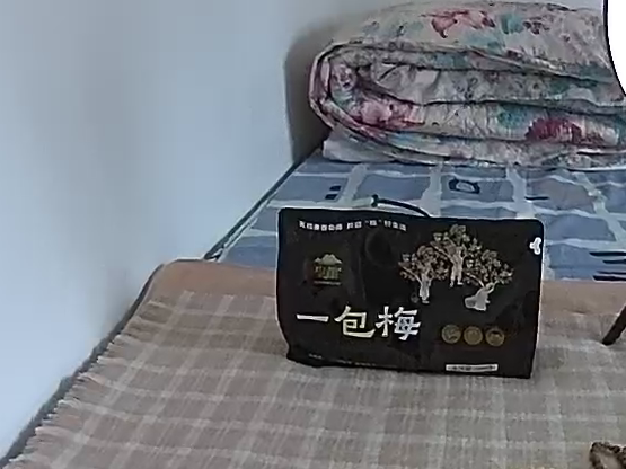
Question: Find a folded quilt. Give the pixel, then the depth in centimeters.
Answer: (474, 86), 133.8 cm

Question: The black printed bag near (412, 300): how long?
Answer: About 23.7 cm.

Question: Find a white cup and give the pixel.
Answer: White cup not found.

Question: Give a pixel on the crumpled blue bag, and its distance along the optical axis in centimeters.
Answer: Not in frame.

